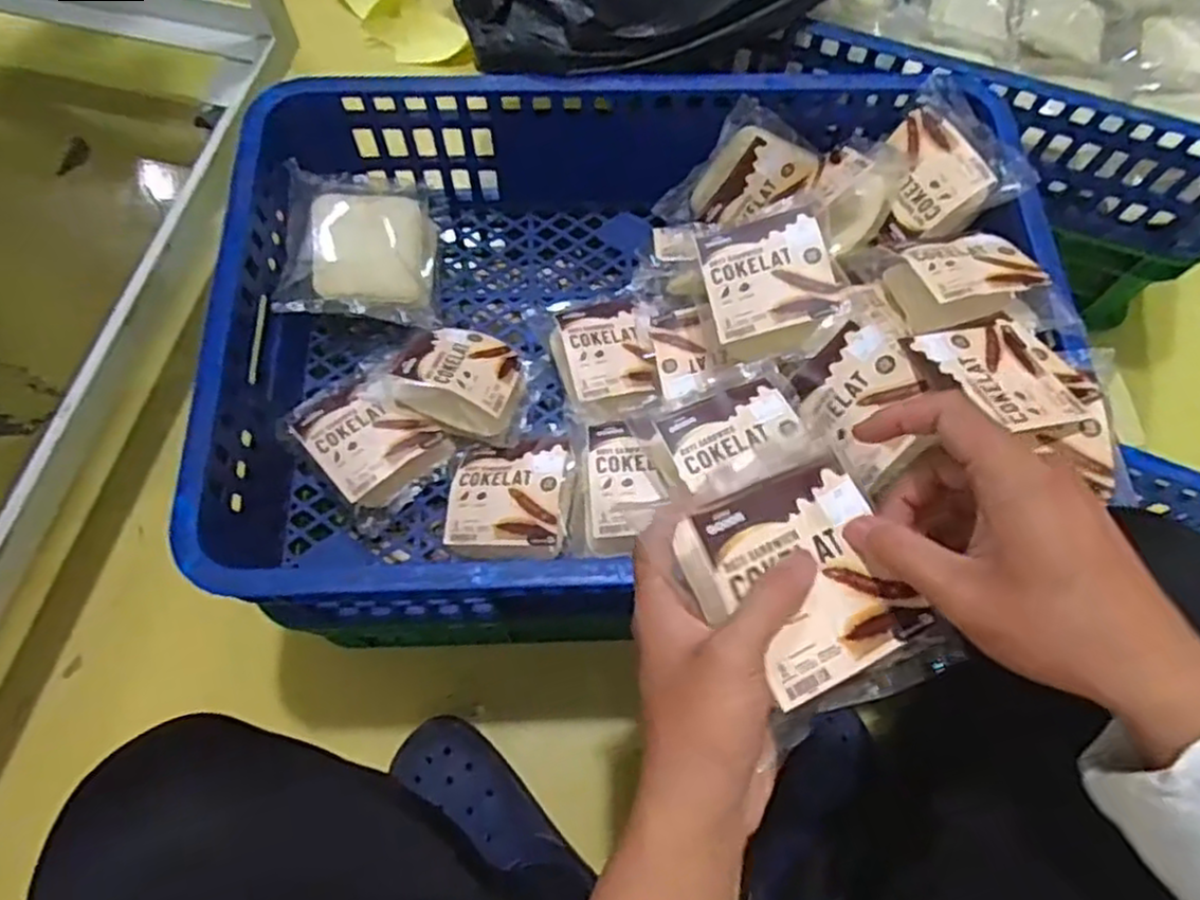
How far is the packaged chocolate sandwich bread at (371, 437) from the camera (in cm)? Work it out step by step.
Edge pixels: (316, 394), (409, 501)
True size ≈ 11.4 cm
Size in pixels = √((409 - 316)² + (501 - 394)²) = 142 px
Focal length ≈ 760 px
Depth = focal length × true size / size in pixels = 760 × 11.4 / 142 = 61.0 cm
